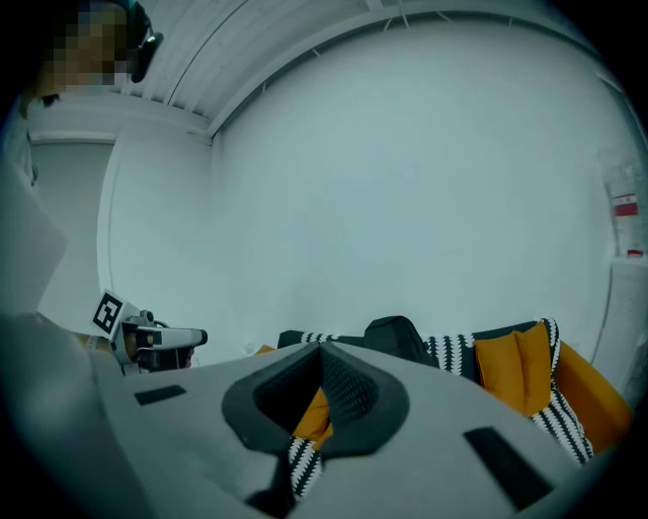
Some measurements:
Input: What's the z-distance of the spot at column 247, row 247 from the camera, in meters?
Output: 1.058 meters
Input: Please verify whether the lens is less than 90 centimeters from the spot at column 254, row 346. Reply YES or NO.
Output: NO
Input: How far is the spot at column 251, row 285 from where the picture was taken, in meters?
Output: 1.080 meters
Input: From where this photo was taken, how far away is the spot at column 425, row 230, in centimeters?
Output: 55.3 centimeters
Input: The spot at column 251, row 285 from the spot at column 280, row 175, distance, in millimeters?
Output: 796 millimeters
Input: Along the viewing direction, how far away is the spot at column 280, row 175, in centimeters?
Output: 85.8 centimeters
